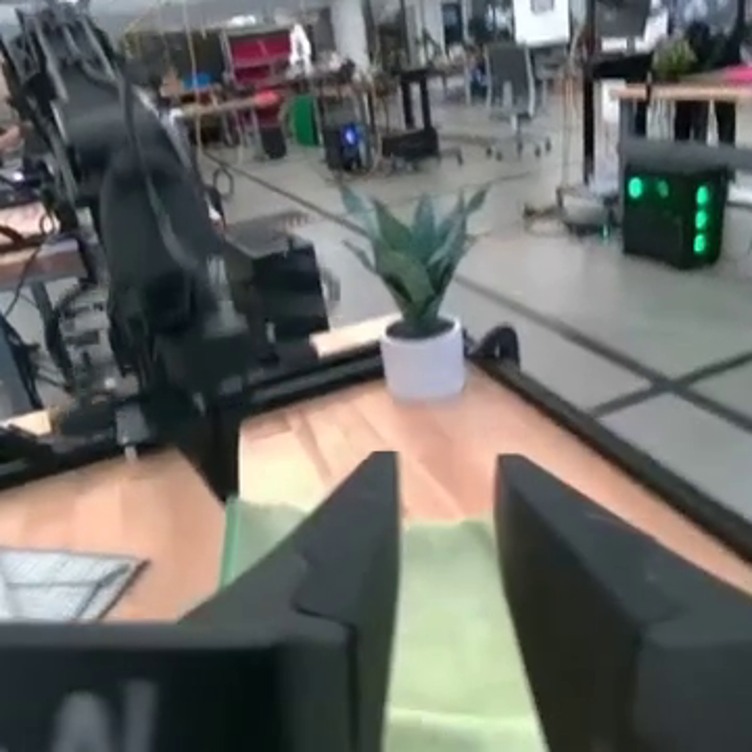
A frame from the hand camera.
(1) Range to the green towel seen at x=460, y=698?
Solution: I'd say 422 mm.
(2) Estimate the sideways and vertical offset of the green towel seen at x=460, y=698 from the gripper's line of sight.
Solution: Move the gripper 31 mm right and 281 mm down.
